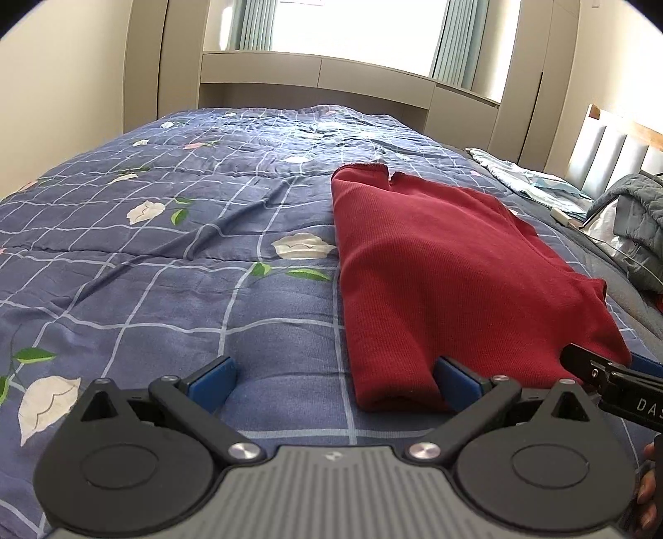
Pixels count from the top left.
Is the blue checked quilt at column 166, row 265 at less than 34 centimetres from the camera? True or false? true
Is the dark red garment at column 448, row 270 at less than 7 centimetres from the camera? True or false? false
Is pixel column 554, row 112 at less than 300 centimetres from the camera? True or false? true
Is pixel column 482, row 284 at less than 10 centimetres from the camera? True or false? false
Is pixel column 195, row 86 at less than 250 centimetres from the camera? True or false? true
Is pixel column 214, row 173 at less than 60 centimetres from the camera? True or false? true
